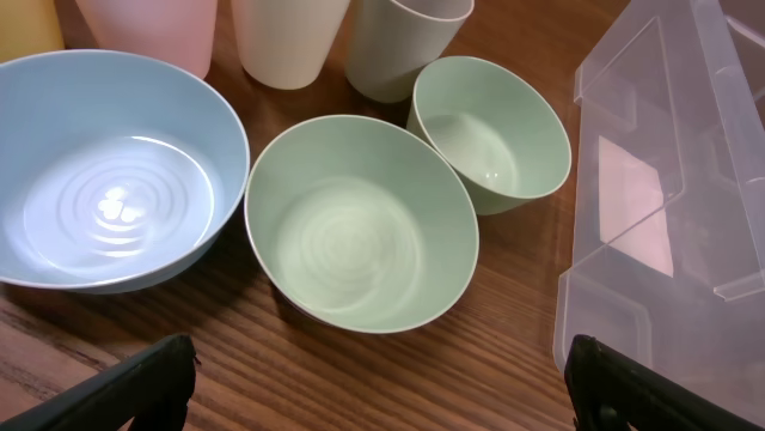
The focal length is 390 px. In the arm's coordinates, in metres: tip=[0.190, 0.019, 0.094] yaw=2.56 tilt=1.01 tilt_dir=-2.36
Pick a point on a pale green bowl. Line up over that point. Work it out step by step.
Pale green bowl: pixel (362, 226)
Going straight down, the gripper lands at: (306, 394)
Offset right in the image ≈ 0.025 m
Offset up in the image ≈ 0.095 m
Image right, in the arm's axes = (cos(yaw), sin(yaw)) = (cos(2.56), sin(2.56)) = (-0.836, 0.549)
Image up, in the arm's axes = (-sin(yaw), cos(yaw)) = (-0.549, -0.836)
Move = offset right × image right + offset up × image up = 0.025 × (-0.836, 0.549) + 0.095 × (-0.549, -0.836) = (-0.073, -0.066) m
Goal = tip + move = (0.190, 0.019) + (-0.073, -0.066) = (0.117, -0.047) m
Distance to move = √((-0.073)² + (-0.066)²) = 0.098 m
Lined up to begin with (within 0.02 m)? 0.098 ≥ 0.02, so no
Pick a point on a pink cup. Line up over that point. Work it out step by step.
Pink cup: pixel (160, 29)
Going straight down, the gripper lands at: (306, 394)
Offset right in the image ≈ -0.099 m
Offset up in the image ≈ 0.160 m
Image right, in the arm's axes = (cos(yaw), sin(yaw)) = (cos(2.56), sin(2.56)) = (-0.836, 0.549)
Image up, in the arm's axes = (-sin(yaw), cos(yaw)) = (-0.549, -0.836)
Move = offset right × image right + offset up × image up = -0.099 × (-0.836, 0.549) + 0.160 × (-0.549, -0.836) = (-0.005, -0.188) m
Goal = tip + move = (0.190, 0.019) + (-0.005, -0.188) = (0.185, -0.169) m
Distance to move = √((-0.005)² + (-0.188)²) = 0.188 m
Lined up to begin with (within 0.02 m)? 0.188 ≥ 0.02, so no
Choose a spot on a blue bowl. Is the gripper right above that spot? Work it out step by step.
Blue bowl: pixel (126, 150)
Going straight down, the gripper lands at: (306, 394)
Offset right in the image ≈ -0.113 m
Offset up in the image ≈ 0.119 m
Image right, in the arm's axes = (cos(yaw), sin(yaw)) = (cos(2.56), sin(2.56)) = (-0.836, 0.549)
Image up, in the arm's axes = (-sin(yaw), cos(yaw)) = (-0.549, -0.836)
Move = offset right × image right + offset up × image up = -0.113 × (-0.836, 0.549) + 0.119 × (-0.549, -0.836) = (0.029, -0.162) m
Goal = tip + move = (0.190, 0.019) + (0.029, -0.162) = (0.219, -0.143) m
Distance to move = √(0.029² + (-0.162)²) = 0.165 m
Lined up (within 0.02 m)? 0.165 ≥ 0.02, so no
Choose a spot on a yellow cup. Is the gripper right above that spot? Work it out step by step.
Yellow cup: pixel (30, 31)
Going straight down, the gripper lands at: (306, 394)
Offset right in the image ≈ -0.156 m
Offset up in the image ≈ 0.152 m
Image right, in the arm's axes = (cos(yaw), sin(yaw)) = (cos(2.56), sin(2.56)) = (-0.836, 0.549)
Image up, in the arm's axes = (-sin(yaw), cos(yaw)) = (-0.549, -0.836)
Move = offset right × image right + offset up × image up = -0.156 × (-0.836, 0.549) + 0.152 × (-0.549, -0.836) = (0.047, -0.213) m
Goal = tip + move = (0.190, 0.019) + (0.047, -0.213) = (0.237, -0.194) m
Distance to move = √(0.047² + (-0.213)²) = 0.218 m
Lined up (within 0.02 m)? 0.218 ≥ 0.02, so no
